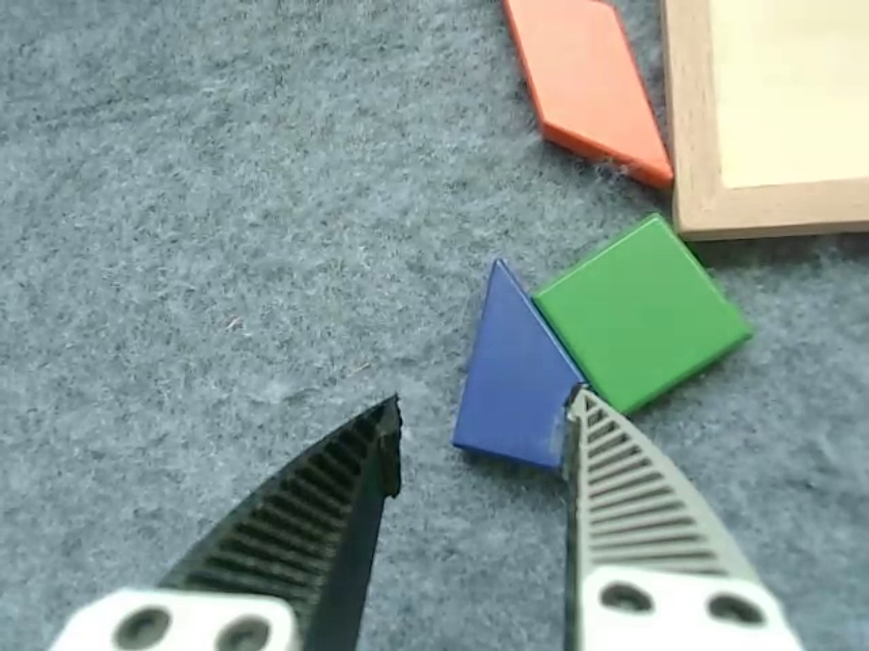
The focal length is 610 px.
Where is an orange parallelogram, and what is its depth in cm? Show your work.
Position in the image: (585, 84)
Opposite edges: (536, 110), (640, 75)
Size in pixels = sqrt((640 - 536)^2 + (110 - 75)^2) = 110 px
True size: about 2.6 cm
Depth = focal length * true size / size in pixels = 610 * 2.6 / 110 = 14.4 cm
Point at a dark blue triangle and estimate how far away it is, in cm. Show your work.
Position in the image: (513, 373)
Opposite edges: (472, 352), (585, 379)
Size in pixels = sqrt((585 - 472)^2 + (379 - 352)^2) = 116 px
True size: about 2.6 cm
Depth = focal length * true size / size in pixels = 610 * 2.6 / 116 = 13.7 cm
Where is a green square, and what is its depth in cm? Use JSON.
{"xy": [638, 315], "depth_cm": 13.7}
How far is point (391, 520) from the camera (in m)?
0.153
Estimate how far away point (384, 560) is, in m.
0.152
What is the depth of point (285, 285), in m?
0.171
